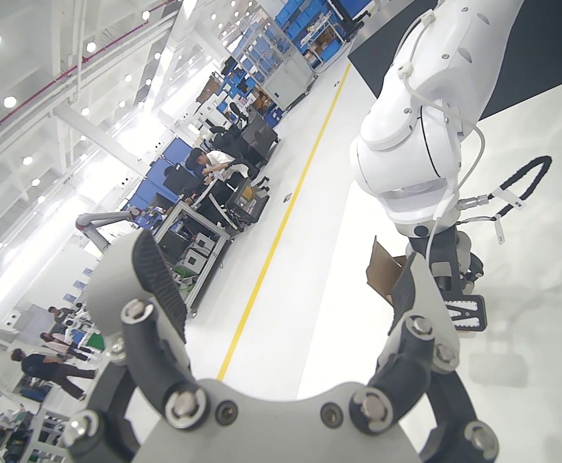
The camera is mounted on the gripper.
the spot at [204, 142] z distance from camera: 14.3 feet
measured depth of the spot at [462, 191]: 1.7 feet
range the spot at [204, 142] to the spot at [365, 135]: 15.0 feet
